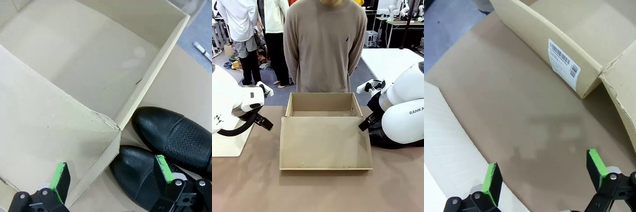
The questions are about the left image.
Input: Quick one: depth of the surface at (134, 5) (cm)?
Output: roughly 24.8 cm
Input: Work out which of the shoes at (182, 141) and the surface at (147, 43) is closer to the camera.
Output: the shoes at (182, 141)
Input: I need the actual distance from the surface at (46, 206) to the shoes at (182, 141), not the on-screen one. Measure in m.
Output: roughly 0.214 m
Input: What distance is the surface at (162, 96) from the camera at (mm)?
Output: roughly 293 mm
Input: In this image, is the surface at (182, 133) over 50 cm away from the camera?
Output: no
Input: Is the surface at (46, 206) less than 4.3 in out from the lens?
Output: yes
